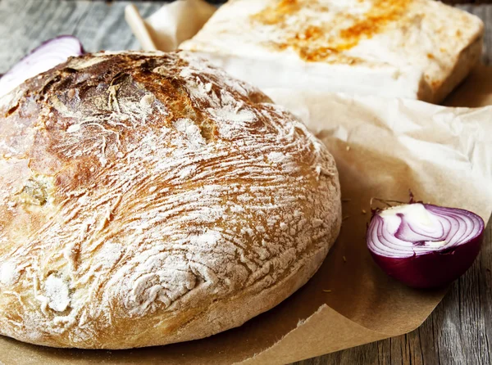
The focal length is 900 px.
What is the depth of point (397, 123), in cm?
67.7
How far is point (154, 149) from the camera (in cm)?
53.9
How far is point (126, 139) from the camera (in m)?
0.54
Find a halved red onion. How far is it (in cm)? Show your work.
Location: (425, 242)
Opposite edges: (367, 241), (480, 244)
Apparent size = sqrt((480 - 367)^2 + (244 - 241)^2) = 113 px
True size: about 7.0 cm
Distance from the camera = focal length * true size / apparent size = 900 * 7.0 / 113 = 55.8 cm
